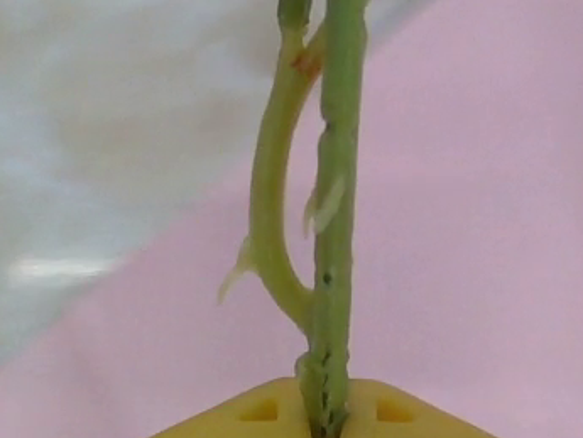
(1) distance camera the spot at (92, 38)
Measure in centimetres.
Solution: 24.1 centimetres
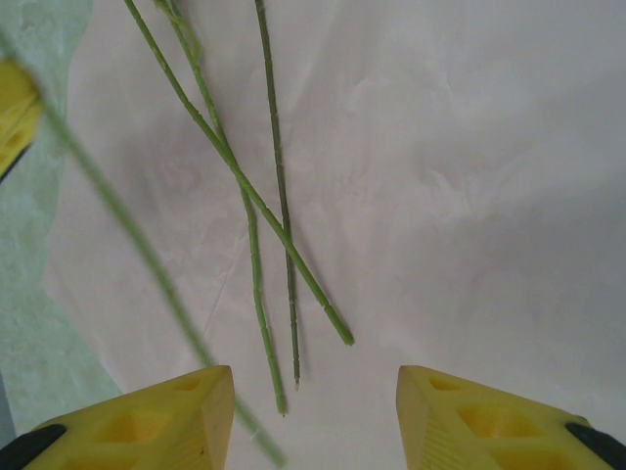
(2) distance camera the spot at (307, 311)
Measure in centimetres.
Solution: 26.7 centimetres
